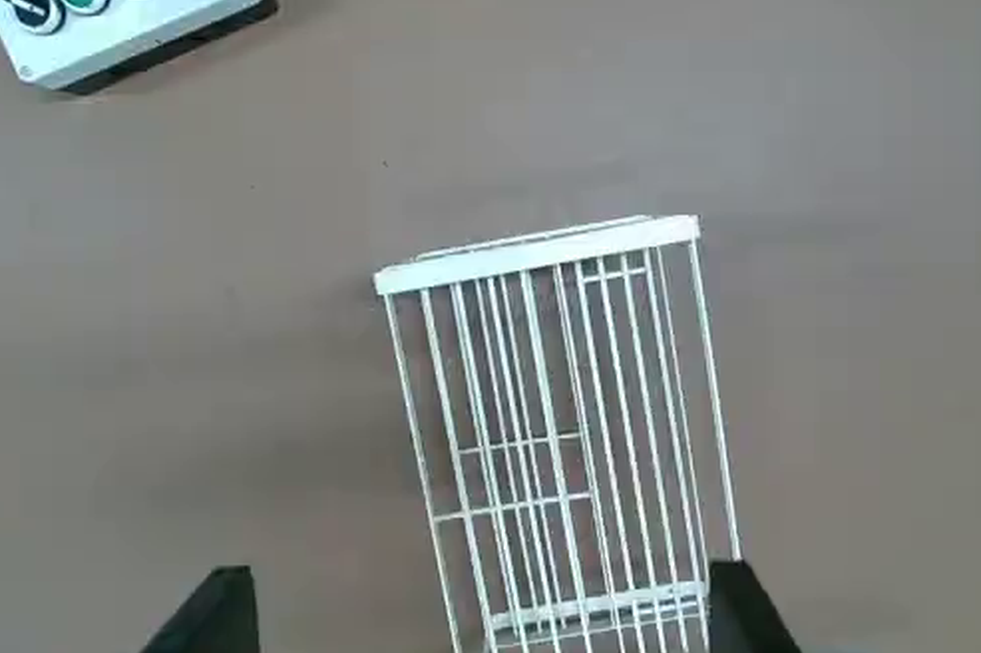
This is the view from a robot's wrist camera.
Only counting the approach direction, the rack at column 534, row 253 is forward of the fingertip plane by two hundred seventy-two millimetres.
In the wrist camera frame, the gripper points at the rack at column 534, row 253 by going up.
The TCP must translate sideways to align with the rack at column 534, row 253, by nine millimetres to the right.
